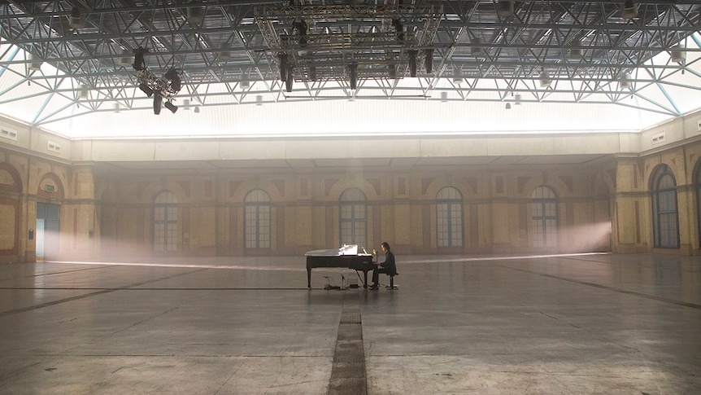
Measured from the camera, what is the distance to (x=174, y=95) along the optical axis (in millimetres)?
19469

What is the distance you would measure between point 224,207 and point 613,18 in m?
23.5

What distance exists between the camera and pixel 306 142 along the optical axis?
1049 inches

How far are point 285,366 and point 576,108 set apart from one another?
92.9ft

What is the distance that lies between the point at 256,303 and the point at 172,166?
22597 millimetres

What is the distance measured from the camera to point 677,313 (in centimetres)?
760

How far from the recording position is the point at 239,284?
41.5 ft

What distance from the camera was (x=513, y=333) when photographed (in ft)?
20.5

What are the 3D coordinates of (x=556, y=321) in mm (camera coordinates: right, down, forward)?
(3008, 1804, 7027)

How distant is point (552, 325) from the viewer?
6.73 m

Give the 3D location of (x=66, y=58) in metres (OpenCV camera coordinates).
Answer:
(-11.08, -5.42, 18.78)

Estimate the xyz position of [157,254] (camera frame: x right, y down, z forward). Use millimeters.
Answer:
(-12658, 3731, 31562)

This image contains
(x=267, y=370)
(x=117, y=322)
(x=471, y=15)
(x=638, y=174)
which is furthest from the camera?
(x=638, y=174)

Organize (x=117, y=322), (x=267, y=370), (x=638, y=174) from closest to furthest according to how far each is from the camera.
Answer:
(x=267, y=370) → (x=117, y=322) → (x=638, y=174)

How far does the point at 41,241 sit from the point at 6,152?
580cm

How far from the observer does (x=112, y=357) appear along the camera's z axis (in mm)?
5160

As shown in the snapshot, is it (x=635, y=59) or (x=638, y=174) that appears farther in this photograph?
(x=638, y=174)

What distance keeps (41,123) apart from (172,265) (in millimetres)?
11199

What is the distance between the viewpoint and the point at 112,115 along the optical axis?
28875mm

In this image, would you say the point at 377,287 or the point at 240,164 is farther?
the point at 240,164

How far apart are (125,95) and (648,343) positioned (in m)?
25.1

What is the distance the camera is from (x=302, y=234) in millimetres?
30578

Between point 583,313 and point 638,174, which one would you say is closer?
point 583,313
